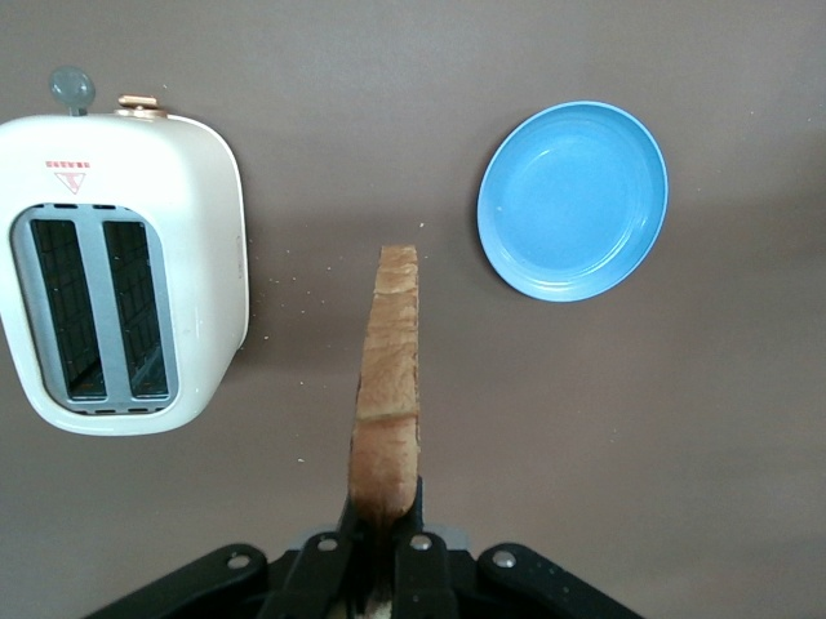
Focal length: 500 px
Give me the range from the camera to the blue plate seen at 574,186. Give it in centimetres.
It's about 51.0 cm away.
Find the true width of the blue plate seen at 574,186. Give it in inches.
Roughly 7.7 in.
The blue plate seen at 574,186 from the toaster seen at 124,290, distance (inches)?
The distance is about 16.4 in.
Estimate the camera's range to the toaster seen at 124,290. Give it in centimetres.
Maybe 33.8 cm.
